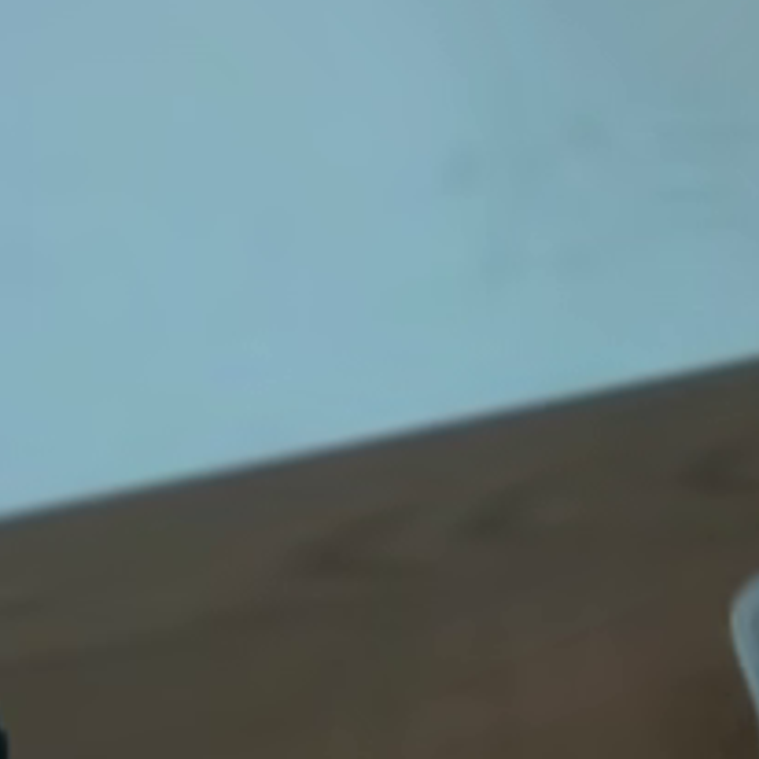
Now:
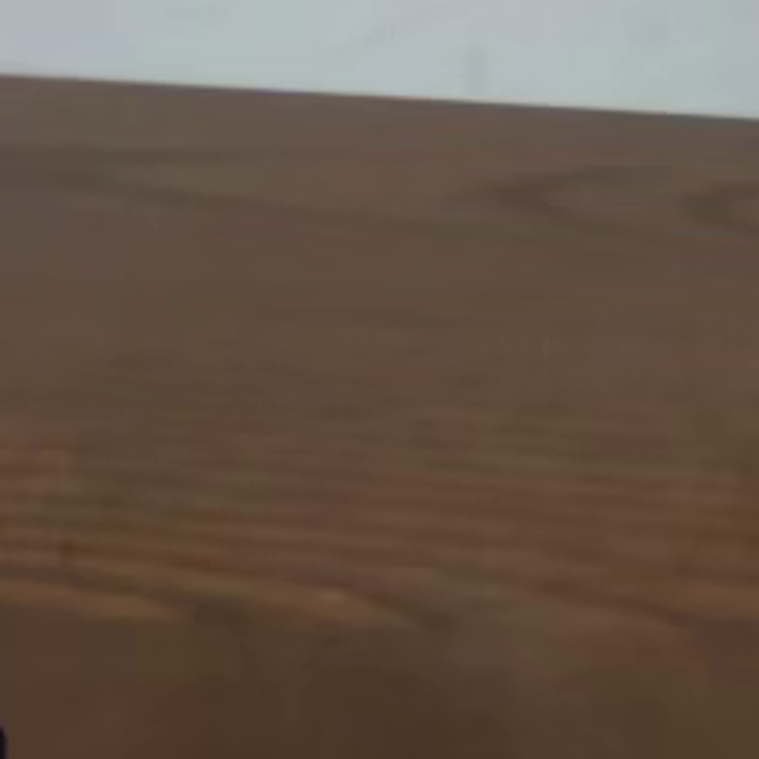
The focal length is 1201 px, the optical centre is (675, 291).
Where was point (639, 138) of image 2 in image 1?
[416, 456]
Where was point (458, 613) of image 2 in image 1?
out of view
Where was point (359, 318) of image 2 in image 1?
[189, 739]
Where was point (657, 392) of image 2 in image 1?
[472, 737]
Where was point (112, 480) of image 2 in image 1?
out of view
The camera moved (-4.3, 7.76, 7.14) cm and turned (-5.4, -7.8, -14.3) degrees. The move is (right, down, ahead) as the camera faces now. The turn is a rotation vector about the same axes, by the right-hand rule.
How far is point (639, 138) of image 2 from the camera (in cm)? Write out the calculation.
Same point in image 1: (416, 456)
Lens distortion: small
With the camera's turn undone = (416, 456) rotated by (5.4, 7.8, 14.3) degrees = (565, 294)
Parallax in y = 294 - 138 = 156 px
Pixels from centre = 294 - 291 = 3 px
Depth = (focal length * move down - pixels from centre * move ahead) / parallax = (1201 * 7.76 - 3 * 7.14) / 156 = (9319.76 - 21.42) / 156 = 9298.34 / 156 = 59.6 cm
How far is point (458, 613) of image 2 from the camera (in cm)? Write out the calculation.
Same point in image 1: out of view, so can't triangulate
Depth ≈ 32.1 cm
